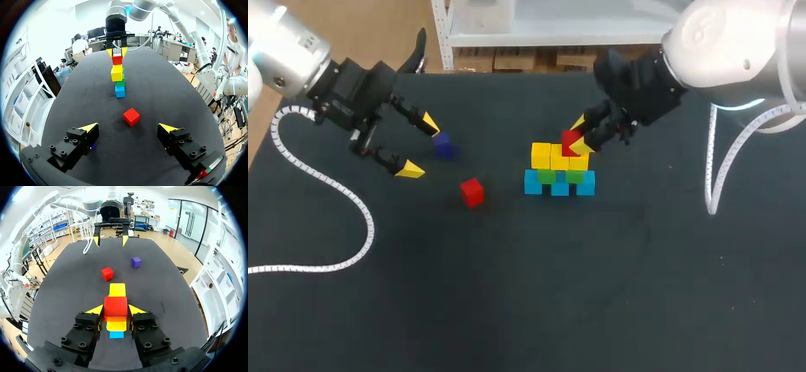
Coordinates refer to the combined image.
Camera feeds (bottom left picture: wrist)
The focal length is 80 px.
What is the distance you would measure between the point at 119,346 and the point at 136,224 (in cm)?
424.5

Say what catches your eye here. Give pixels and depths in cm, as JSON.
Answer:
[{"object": "yellow cube", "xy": [116, 326], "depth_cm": 10.7}]

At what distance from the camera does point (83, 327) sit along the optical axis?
57 mm

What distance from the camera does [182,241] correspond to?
2902mm

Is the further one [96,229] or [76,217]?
[76,217]

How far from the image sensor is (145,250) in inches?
17.26

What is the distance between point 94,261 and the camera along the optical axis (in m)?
0.365

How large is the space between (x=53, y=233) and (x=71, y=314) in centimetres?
476.7

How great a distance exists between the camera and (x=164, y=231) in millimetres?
3540

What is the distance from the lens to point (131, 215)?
2777 mm

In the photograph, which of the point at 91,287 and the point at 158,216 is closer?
the point at 91,287

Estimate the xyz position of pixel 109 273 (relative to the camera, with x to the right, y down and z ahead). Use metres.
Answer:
(-0.029, -0.008, 0.272)

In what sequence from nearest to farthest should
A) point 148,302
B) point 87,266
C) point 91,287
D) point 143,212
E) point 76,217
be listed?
point 148,302 → point 91,287 → point 87,266 → point 76,217 → point 143,212

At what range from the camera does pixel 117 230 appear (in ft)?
10.605

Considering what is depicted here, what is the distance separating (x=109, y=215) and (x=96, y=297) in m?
0.290

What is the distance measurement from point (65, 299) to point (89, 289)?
0.307 ft

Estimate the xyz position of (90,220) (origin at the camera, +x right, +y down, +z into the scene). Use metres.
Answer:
(-0.805, -1.562, 1.818)

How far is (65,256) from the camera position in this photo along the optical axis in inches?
15.85
